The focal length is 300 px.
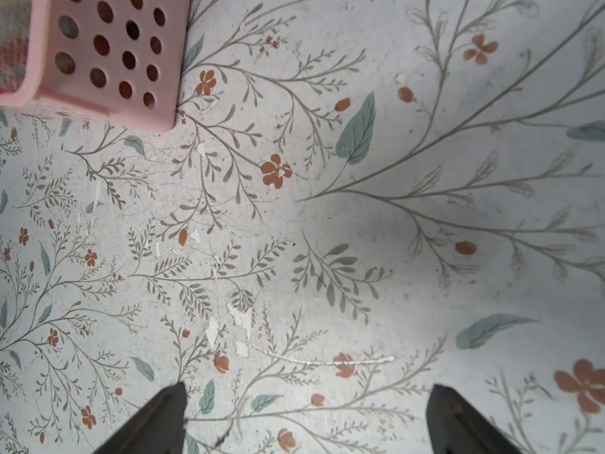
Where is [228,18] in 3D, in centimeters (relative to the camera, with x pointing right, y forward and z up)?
(-4.7, 20.0, 12.6)

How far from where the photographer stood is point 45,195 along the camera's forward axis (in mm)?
297

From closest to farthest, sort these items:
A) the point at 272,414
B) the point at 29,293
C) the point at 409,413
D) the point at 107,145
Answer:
the point at 409,413
the point at 272,414
the point at 107,145
the point at 29,293

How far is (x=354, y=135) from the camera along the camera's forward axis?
0.523 ft

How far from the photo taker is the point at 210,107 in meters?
0.21

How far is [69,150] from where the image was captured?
28.0cm

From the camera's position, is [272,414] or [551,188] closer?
[551,188]

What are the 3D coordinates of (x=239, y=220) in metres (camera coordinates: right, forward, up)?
(-0.040, 0.193, 0.004)

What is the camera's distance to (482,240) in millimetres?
131

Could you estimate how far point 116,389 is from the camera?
0.799ft

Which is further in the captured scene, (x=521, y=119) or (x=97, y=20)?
(x=97, y=20)

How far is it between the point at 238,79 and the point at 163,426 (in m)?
0.18

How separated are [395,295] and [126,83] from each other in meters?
0.19

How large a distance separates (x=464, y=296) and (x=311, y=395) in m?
0.10

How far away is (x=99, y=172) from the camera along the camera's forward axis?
0.26 meters

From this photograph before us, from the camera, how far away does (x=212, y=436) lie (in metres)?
0.20

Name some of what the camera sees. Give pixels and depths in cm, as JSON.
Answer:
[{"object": "scuffed floral-print worktop", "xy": [358, 247], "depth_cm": 15.7}]

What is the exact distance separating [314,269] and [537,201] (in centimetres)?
10.8
